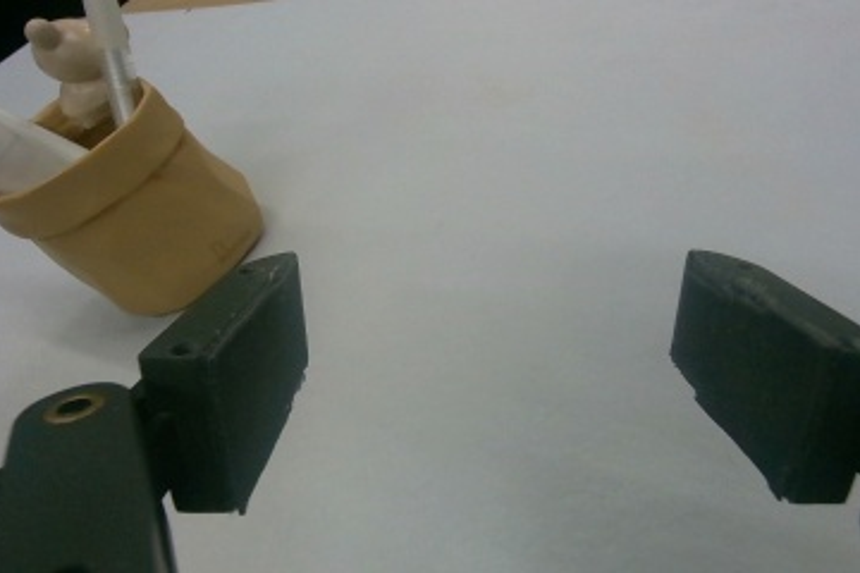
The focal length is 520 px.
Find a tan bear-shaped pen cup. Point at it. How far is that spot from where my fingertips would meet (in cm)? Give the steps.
Where the fingertips would meet: at (494, 316), depth ≈ 11.2 cm
Tan bear-shaped pen cup: at (142, 220), depth ≈ 19.9 cm
Forward = object depth - fingertip depth = 19.9 - 11.2 = 8.7 cm
Right of the fingertips ≈ -12.9 cm
Down from the fingertips ≈ -3.2 cm
Straight-line distance = √(forward² + right² + down²) = √(8.7² + (-12.9)² + (-3.2)²) = 15.9 cm
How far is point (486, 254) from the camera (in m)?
0.208
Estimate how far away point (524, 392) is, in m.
0.167
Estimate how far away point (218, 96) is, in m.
0.356
